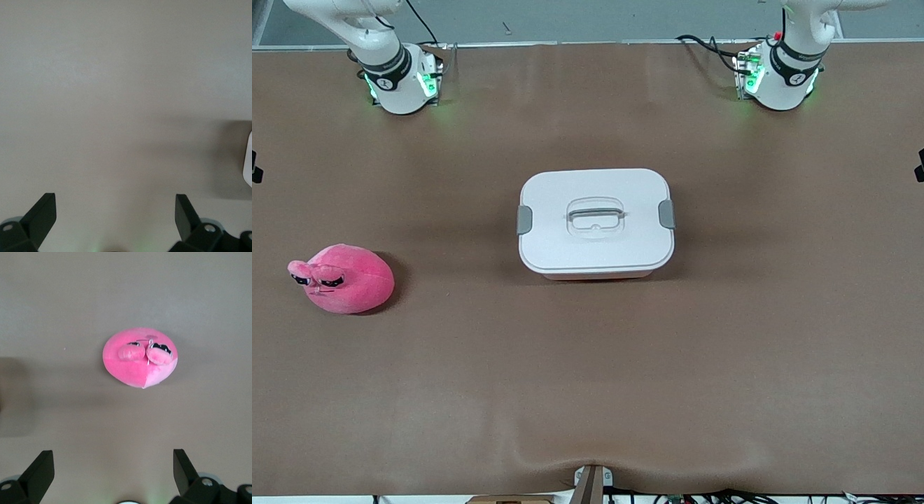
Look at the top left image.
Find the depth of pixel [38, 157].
roughly 632 millimeters
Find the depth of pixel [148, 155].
roughly 625 millimeters
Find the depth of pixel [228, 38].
roughly 562 millimeters
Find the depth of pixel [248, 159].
roughly 590 millimeters
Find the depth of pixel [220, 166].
roughly 628 millimeters
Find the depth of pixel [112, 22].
roughly 559 millimeters
